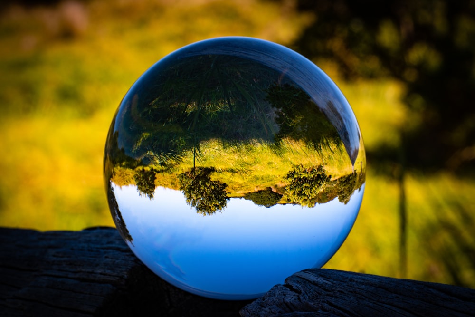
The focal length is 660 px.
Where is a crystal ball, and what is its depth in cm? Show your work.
Location: (234, 166)
Edges: (120, 233), (346, 101)
Apparent size = √((346 − 120)² + (233 − 101)²) = 262 px
True size ≈ 8.0 cm
Depth = focal length × true size / apparent size = 660 × 8.0 / 262 = 20.2 cm
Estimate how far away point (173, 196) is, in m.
0.20
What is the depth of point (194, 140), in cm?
19.7
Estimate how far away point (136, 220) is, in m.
0.21
